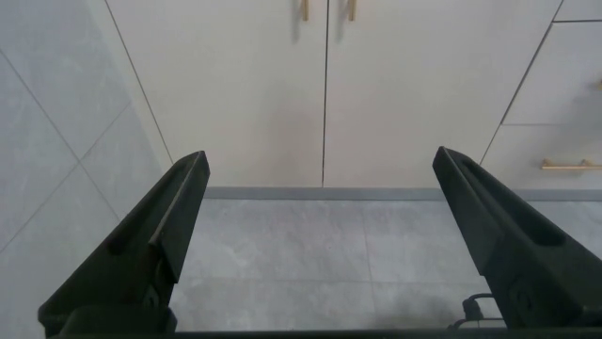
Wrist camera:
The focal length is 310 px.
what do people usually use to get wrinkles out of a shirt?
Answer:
an iron
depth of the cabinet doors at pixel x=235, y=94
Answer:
672 mm
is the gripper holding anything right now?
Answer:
no, the jaws are open and there's nothing between them.
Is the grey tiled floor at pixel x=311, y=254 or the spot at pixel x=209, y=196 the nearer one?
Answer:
the grey tiled floor at pixel x=311, y=254
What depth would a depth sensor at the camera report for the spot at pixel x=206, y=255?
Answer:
868 mm
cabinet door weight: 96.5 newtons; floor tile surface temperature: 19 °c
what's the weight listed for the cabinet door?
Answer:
96.5 newtons
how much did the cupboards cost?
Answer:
i can't tell what they cost from a photo.
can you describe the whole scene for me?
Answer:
two black gripper jaws are spread apart in front of a grey tiled floor. behind them are pale, closed cabinets with gold-coloured handles and a grey strip along the bottom. there's also a grey tiled surface on the left and a bit of black cable at the lower right.
